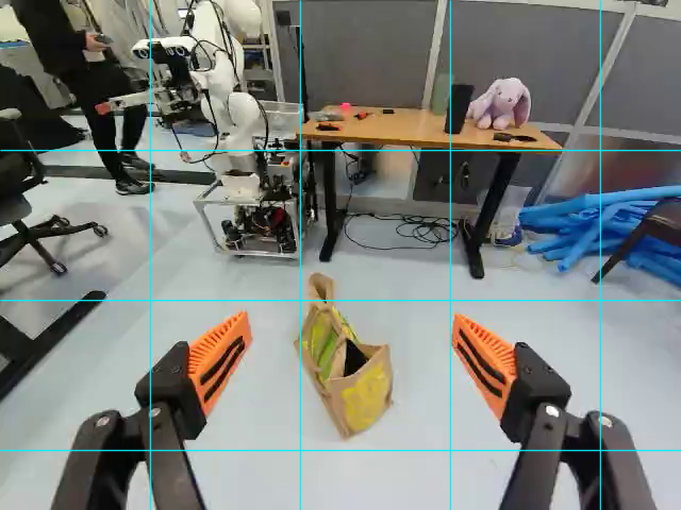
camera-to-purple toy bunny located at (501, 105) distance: 104.6 centimeters
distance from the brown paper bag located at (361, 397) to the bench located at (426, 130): 107.6 centimeters
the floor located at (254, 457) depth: 80.8 centimeters
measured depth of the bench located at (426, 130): 109.2 centimeters
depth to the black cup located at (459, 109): 99.6 centimeters
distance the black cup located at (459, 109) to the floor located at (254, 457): 144.8 centimeters
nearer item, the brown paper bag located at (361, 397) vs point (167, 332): The brown paper bag located at (361, 397)
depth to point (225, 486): 75.2 centimeters
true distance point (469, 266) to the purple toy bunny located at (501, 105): 79.7 centimeters
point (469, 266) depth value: 147.2 centimeters
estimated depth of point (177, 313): 122.4 centimeters
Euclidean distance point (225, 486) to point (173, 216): 180.6 centimeters
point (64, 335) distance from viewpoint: 111.9 centimeters
